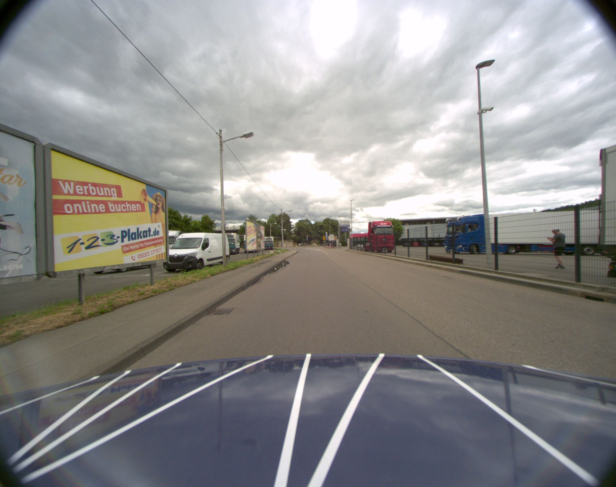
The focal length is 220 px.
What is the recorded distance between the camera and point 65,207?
15.6 ft

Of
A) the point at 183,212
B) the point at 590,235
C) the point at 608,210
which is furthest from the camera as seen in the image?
the point at 183,212

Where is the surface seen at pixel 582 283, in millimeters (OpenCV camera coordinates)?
(8897, 1218, 7048)

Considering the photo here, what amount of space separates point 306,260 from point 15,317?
1728cm

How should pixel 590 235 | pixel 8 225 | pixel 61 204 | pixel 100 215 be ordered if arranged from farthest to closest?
pixel 590 235 > pixel 100 215 > pixel 61 204 > pixel 8 225

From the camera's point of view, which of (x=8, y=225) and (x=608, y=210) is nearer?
(x=8, y=225)

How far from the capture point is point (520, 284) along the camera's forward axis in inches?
272

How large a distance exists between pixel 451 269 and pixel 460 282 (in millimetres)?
2756

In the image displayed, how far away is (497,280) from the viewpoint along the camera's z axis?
7828mm

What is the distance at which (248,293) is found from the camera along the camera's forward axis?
776 centimetres

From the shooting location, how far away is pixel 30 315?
5.57m

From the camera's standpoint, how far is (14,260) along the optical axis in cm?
393

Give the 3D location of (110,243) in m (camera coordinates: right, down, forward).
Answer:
(-5.37, -0.05, 5.85)

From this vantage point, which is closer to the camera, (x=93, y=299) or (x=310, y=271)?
(x=93, y=299)

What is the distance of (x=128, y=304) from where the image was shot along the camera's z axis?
19.2 ft

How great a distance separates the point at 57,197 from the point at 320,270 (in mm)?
10804

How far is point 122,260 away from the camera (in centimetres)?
622

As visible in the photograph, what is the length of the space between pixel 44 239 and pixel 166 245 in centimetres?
374

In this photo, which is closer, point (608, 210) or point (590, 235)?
point (608, 210)

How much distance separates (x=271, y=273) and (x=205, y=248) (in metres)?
4.53

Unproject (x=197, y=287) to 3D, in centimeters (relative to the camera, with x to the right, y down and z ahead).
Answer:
(-424, 159, 819)

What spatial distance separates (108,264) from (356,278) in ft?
28.2

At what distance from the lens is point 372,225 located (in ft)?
87.6
